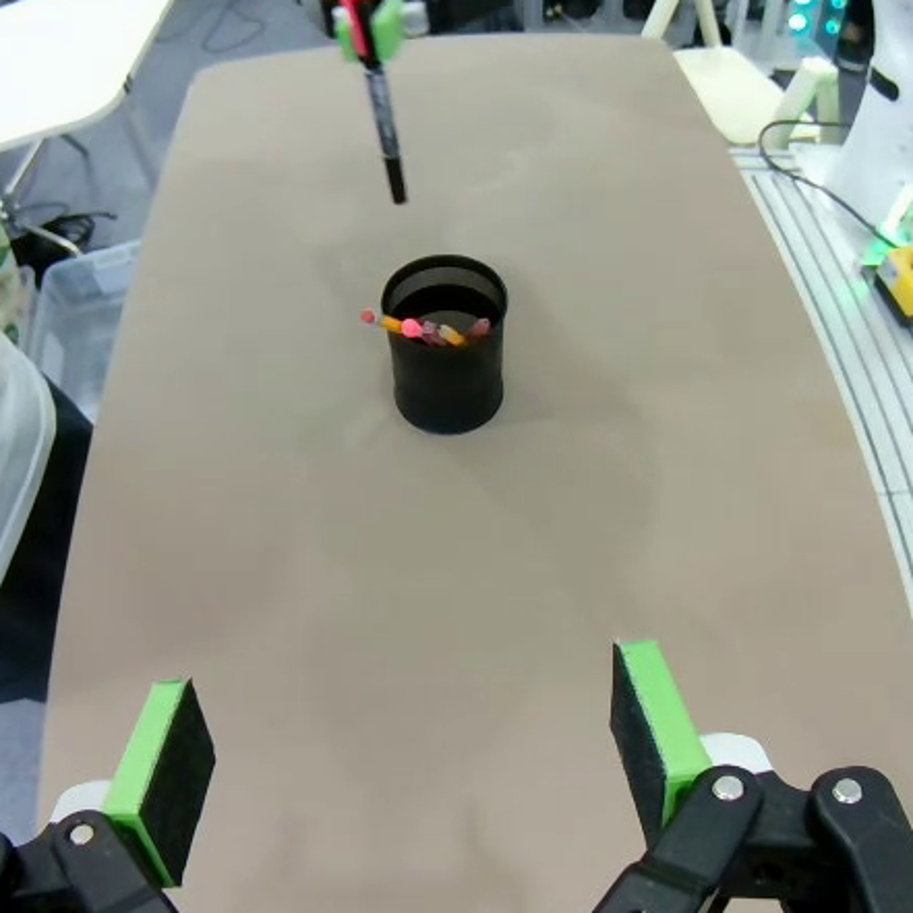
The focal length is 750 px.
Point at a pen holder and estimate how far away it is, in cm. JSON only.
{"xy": [448, 386], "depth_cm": 49.1}
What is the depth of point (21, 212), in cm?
226.2
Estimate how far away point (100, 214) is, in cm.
222.2
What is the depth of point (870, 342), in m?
0.713
